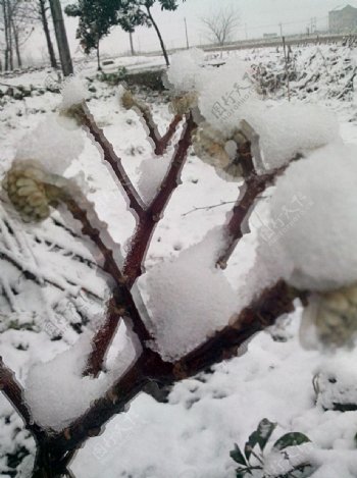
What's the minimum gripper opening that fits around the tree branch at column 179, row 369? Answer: It measures about 24mm.
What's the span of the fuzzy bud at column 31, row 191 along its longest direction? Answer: Roughly 34mm at its longest.
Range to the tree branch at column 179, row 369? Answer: 313mm, roughly.
